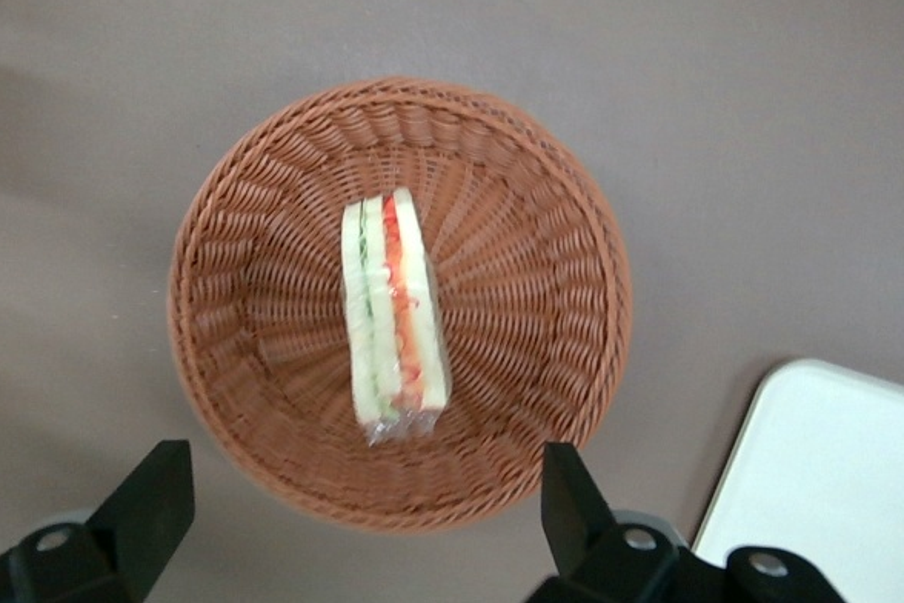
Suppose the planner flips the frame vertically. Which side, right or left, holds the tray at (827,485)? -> right
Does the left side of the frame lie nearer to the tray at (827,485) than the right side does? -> no
